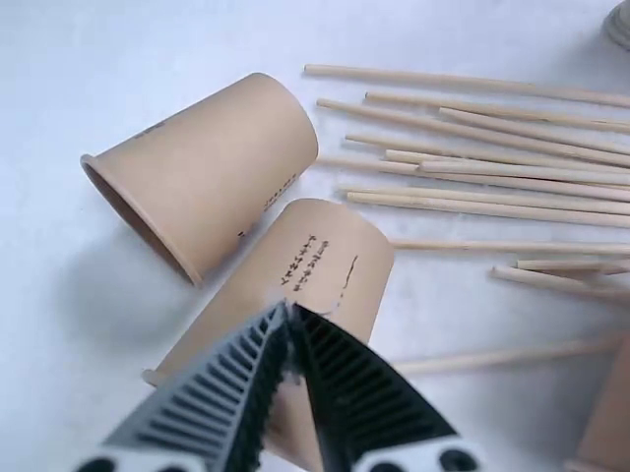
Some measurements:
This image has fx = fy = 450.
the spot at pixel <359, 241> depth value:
0.156 m
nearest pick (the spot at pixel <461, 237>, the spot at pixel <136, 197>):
The spot at pixel <136, 197>
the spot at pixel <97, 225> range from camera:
0.223 m
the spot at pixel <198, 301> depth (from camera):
0.203 m
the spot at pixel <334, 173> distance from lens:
0.218 m
